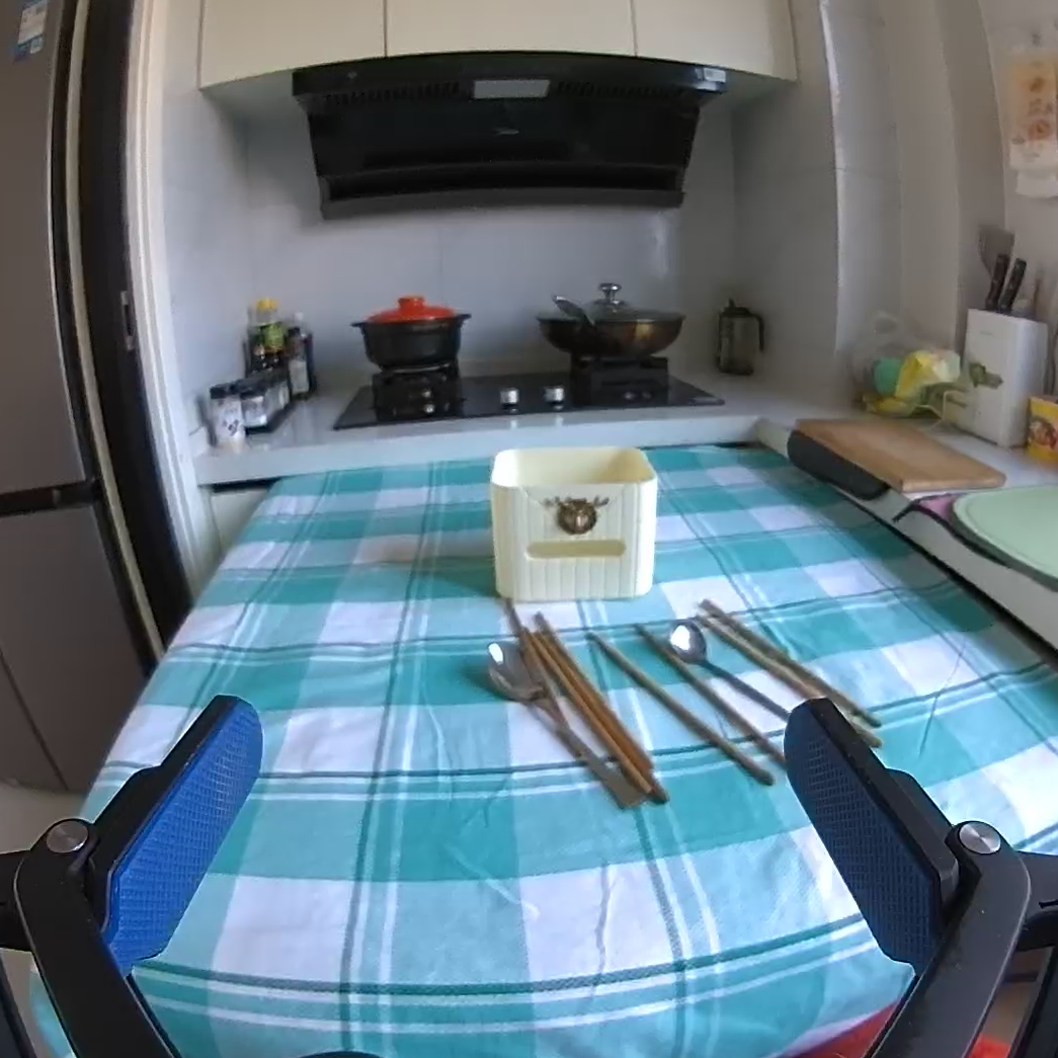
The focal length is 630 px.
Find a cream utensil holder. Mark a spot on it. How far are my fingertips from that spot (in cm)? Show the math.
Where the fingertips would meet: pixel (518, 687), depth: about 13.1 cm
Cream utensil holder: pixel (572, 514), depth: about 59.6 cm
Ahead = object depth - fingertip depth = 59.6 - 13.1 = 46.5 cm
Right of the fingertips: about 5.1 cm
Down from the fingertips: about -4.4 cm
Total distance = sqrt(ahead^2 + right^2 + down^2) = sqrt(46.5^2 + 5.1^2 + (-4.4)^2) = 47.0 cm
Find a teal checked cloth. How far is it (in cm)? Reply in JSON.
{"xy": [425, 889], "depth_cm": 32.1}
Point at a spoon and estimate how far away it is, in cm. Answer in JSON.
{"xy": [689, 647], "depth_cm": 53.4}
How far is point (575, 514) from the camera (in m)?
0.60
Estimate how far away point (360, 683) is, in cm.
51.5
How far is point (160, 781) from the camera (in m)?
0.08
